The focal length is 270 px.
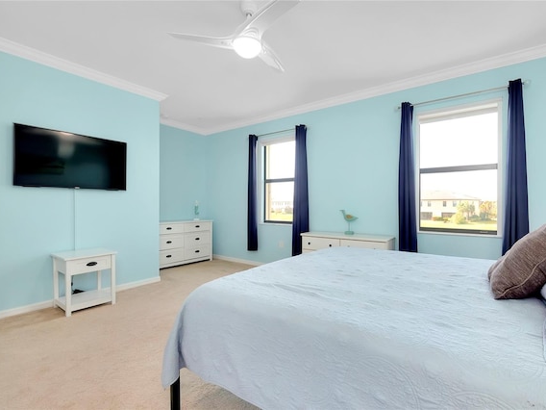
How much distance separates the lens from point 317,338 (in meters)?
1.02

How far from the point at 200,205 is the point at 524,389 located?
5533mm

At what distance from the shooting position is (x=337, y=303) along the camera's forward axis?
1.19 meters

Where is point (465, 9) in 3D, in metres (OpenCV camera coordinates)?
(1.54, -1.56, 2.14)

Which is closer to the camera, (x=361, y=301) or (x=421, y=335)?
(x=421, y=335)

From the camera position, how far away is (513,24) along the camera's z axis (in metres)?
2.30

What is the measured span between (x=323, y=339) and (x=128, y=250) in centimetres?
341

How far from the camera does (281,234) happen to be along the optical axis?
477cm

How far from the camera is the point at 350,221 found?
12.8ft

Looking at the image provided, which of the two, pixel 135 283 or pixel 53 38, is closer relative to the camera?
pixel 53 38

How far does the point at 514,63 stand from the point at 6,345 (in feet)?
17.4

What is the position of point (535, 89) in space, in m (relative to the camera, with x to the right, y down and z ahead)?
(2.66, -1.17, 2.68)

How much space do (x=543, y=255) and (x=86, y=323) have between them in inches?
133

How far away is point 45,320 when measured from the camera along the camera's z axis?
8.77ft

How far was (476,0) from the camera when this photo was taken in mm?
2049

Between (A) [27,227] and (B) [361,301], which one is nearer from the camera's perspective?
(B) [361,301]

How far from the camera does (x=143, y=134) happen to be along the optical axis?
12.6ft

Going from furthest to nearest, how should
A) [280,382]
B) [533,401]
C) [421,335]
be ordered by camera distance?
1. [280,382]
2. [421,335]
3. [533,401]

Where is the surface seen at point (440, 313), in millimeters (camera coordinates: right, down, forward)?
(673, 433, 1074)

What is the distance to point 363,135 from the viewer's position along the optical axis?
380 cm

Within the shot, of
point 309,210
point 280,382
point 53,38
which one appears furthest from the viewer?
point 309,210

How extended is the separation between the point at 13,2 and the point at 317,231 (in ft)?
12.9

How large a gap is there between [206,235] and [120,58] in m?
3.23
